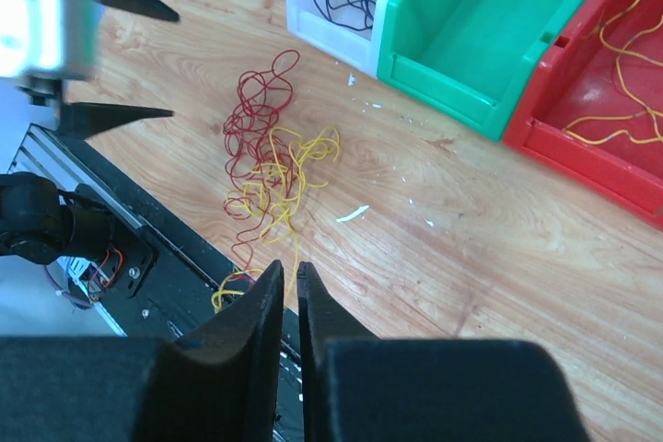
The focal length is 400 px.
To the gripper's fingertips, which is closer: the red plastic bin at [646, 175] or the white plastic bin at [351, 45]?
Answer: The red plastic bin
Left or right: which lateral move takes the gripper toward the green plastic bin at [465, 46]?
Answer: Right
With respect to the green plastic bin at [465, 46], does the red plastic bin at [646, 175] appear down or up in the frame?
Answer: Down
